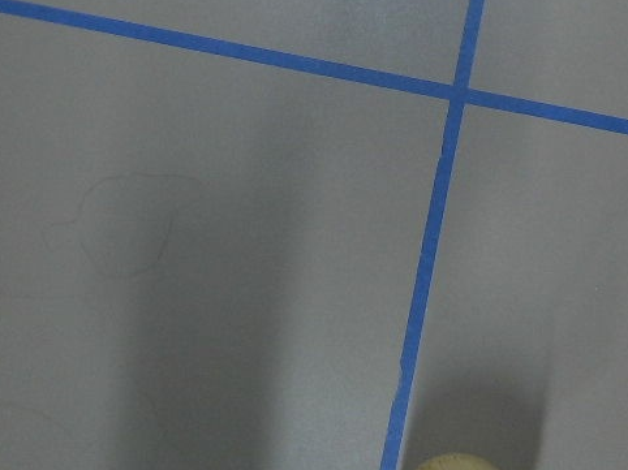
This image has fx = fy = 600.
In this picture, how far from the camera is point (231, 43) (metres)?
0.398 metres

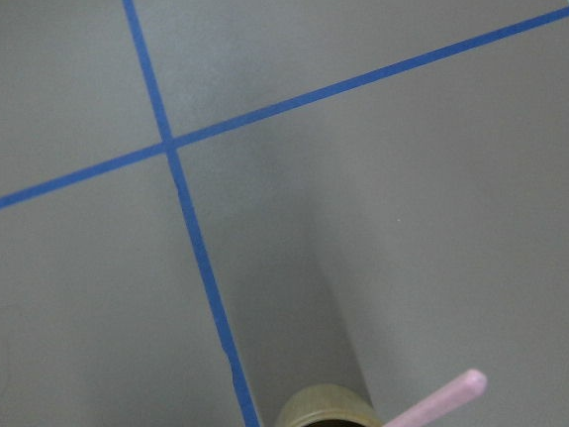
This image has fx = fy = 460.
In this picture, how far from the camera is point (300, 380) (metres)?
0.355 metres

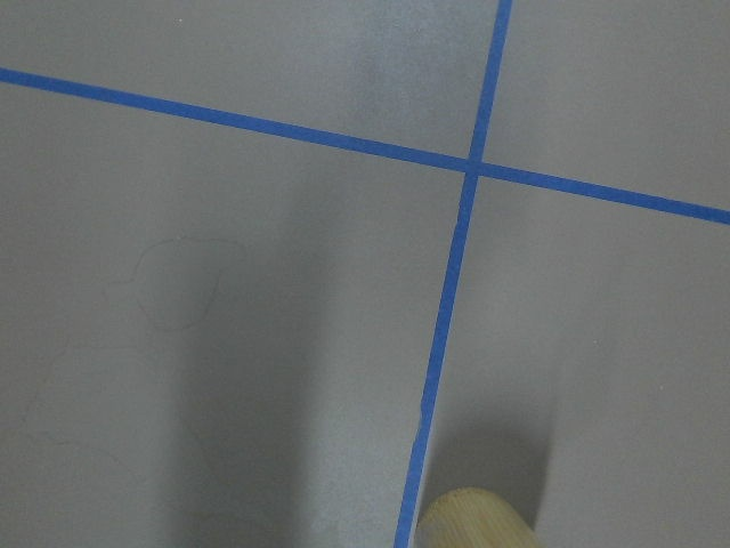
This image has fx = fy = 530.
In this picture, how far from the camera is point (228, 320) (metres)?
0.384 metres

